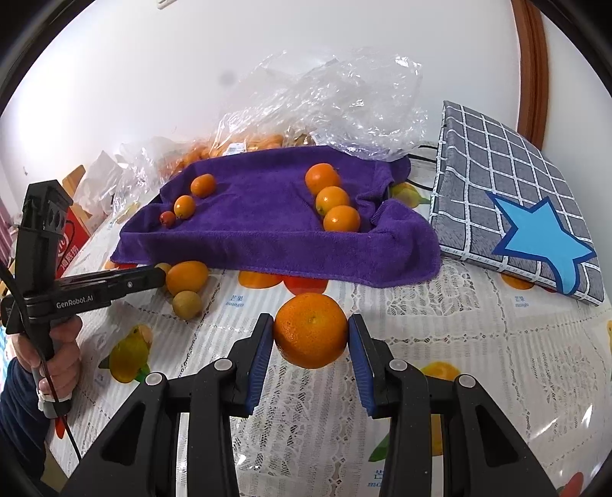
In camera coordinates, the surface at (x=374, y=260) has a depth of 17.0 centimeters.
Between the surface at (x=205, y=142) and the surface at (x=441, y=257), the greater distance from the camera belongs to the surface at (x=205, y=142).
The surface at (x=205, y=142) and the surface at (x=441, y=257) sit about 53.7 centimeters from each other.
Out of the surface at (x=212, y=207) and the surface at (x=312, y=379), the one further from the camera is the surface at (x=212, y=207).
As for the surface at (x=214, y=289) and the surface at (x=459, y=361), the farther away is the surface at (x=214, y=289).
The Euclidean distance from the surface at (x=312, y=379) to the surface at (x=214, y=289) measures 12.0 centimeters.
